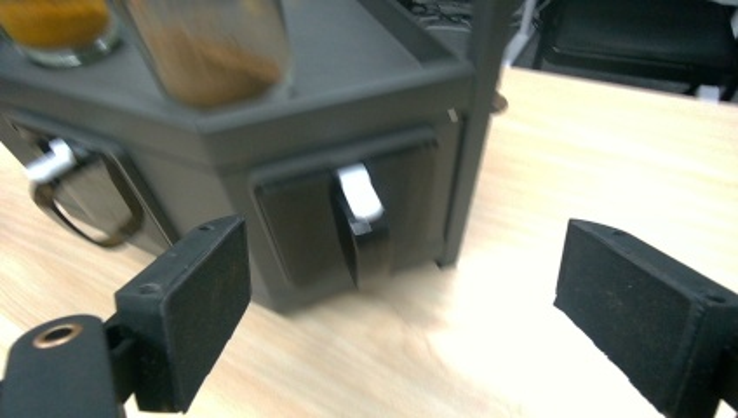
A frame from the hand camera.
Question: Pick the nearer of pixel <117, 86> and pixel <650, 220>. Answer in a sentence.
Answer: The nearer one is pixel <117, 86>.

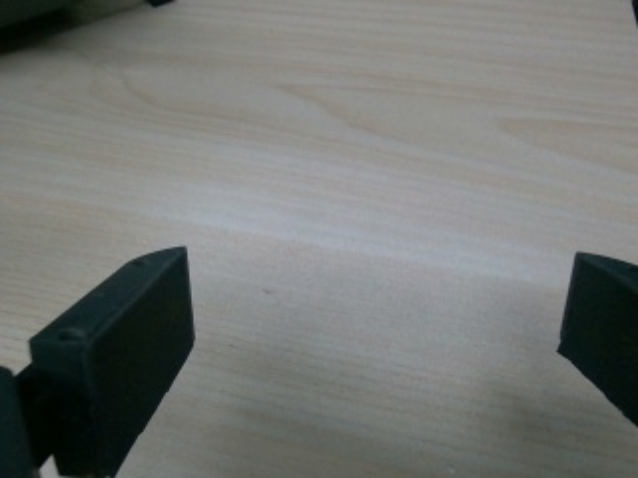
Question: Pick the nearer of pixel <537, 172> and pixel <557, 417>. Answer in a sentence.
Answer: The nearer one is pixel <557, 417>.

